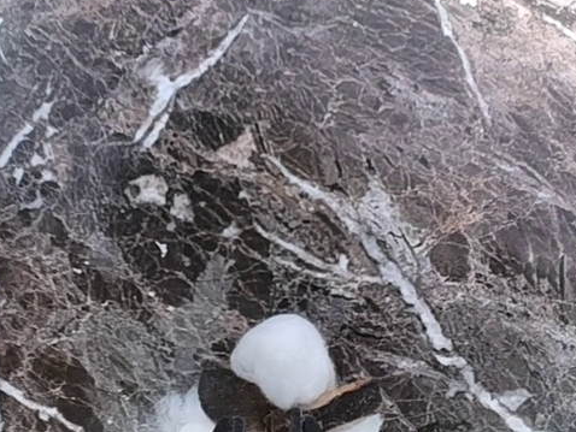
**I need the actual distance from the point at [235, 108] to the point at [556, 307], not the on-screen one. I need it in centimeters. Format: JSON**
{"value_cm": 14.4}

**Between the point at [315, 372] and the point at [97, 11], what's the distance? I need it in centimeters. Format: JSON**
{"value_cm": 17.9}

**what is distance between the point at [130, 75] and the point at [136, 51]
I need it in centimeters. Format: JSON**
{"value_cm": 1.2}

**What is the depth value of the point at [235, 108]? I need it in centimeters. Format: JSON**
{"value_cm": 15.0}

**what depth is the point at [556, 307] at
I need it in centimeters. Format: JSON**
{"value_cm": 13.2}

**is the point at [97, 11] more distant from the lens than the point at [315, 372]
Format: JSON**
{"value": true}

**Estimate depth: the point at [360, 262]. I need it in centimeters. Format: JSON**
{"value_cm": 13.8}

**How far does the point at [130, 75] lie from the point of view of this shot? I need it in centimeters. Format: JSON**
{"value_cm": 15.5}

